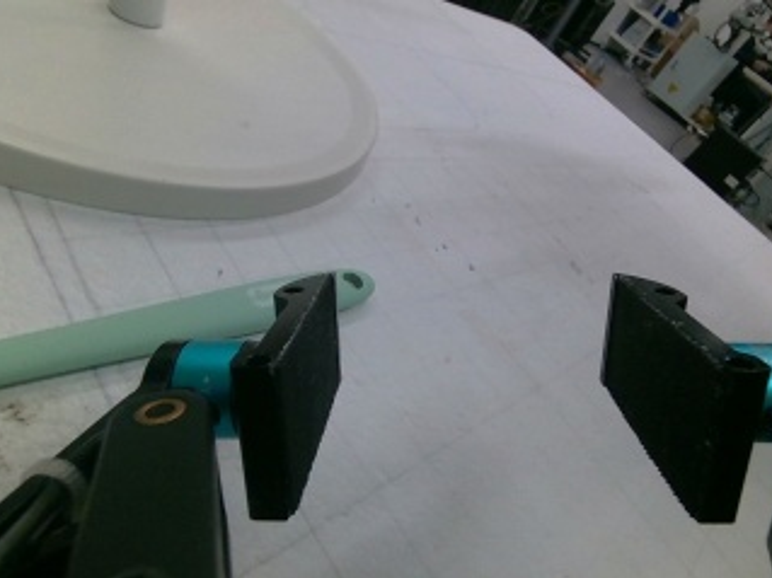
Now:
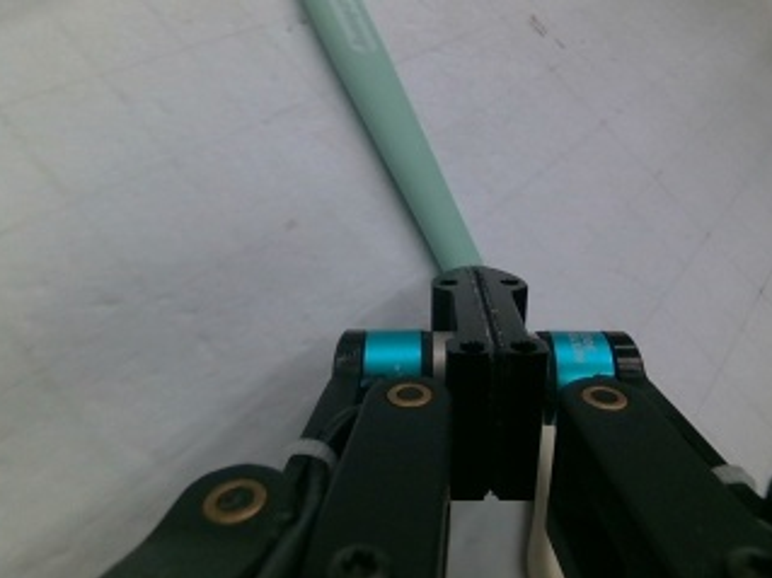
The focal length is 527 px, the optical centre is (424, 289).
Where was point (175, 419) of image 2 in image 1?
[396, 455]
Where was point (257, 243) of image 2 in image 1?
[431, 365]
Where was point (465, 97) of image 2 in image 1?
[537, 303]
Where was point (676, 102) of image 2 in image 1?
hidden
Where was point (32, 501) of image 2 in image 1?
[329, 481]
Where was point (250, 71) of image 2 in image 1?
[419, 269]
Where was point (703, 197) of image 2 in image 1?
hidden
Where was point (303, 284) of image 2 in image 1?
[457, 394]
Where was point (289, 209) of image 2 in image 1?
[446, 350]
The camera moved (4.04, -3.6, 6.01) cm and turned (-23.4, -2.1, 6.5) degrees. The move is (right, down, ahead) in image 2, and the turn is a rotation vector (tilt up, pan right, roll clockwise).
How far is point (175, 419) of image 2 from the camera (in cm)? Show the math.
Match in image 1: (396, 455)
Lens distortion: small
Without the rotation = (396, 455) rotated by (23.4, 2.1, -6.5) degrees = (422, 236)
Disparity in x = 422 − 175 = 247 px
Pixels from centre = 422 − 424 = -2 px
Depth = (focal length × move right − pixels from centre × move ahead) / disparity = (527 × 4.04 − (-2) × 6.01) / 247 = (2129.08 − (-12.02)) / 247 = 2141.1 / 247 = 8.7 cm
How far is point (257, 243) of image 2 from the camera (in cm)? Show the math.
Match in image 1: (431, 365)
Lens distortion: small
Without the rotation = (431, 365) rotated by (23.4, 2.1, -6.5) degrees = (447, 144)
Disparity in x = 447 − 257 = 190 px
Pixels from centre = 447 − 424 = 23 px
Depth = (focal length × move right − pixels from centre × move ahead) / disparity = (527 × 4.04 − 23 × 6.01) / 190 = (2129.08 − 138.23) / 190 = 1990.85 / 190 = 10.5 cm
